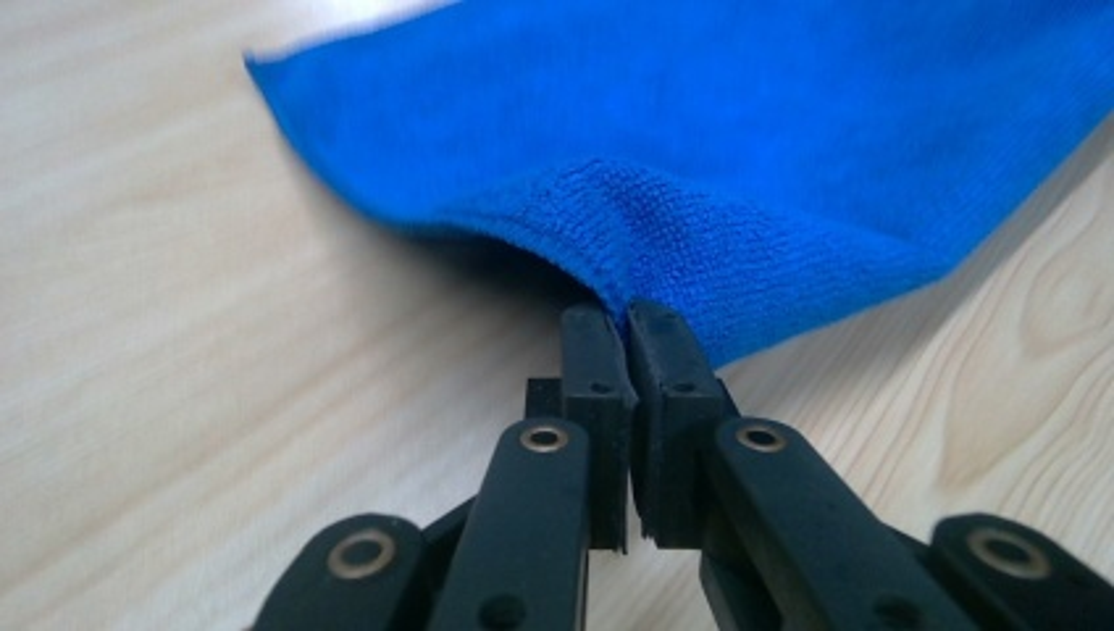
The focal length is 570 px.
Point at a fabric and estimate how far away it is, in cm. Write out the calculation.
Pixel: (755, 159)
Edges: (327, 182), (1039, 182)
Size in the image = 1039 - 327 = 712 px
Physical size ≈ 23.8 cm
Distance = focal length × physical size / size in the image = 570 × 23.8 / 712 = 19.1 cm
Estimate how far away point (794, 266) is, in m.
0.14
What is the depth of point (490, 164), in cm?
20.2
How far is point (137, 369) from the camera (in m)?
0.16
